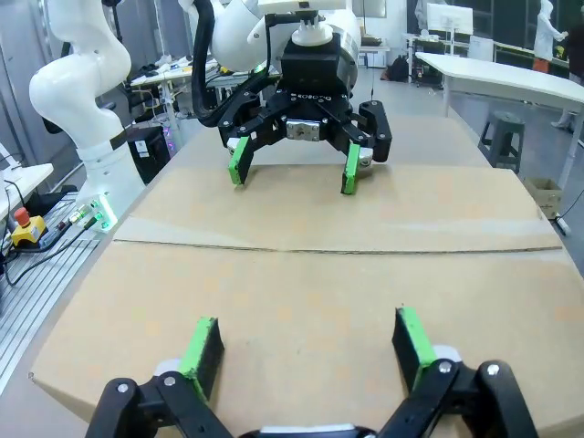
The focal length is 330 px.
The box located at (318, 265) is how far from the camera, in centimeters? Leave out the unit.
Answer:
19.9
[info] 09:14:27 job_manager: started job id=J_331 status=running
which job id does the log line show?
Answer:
the job id in the log is J_331.
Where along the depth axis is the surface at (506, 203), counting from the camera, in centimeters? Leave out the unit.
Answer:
22.5
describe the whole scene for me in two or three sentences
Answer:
it's a busy indoor lab with white robot arms around a work surface covered in tan cardboard. black grippers with green pads reach in from the near and far sides, and the cardboard between them is clear. desks, a dark stool and a couple of people can be seen in the background.
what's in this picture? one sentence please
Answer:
a robot gripper with green-tipped fingers hovers over a cardboard-covered table in a lab, facing another robot arm with a similar gripper.
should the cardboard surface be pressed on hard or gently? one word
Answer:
gently
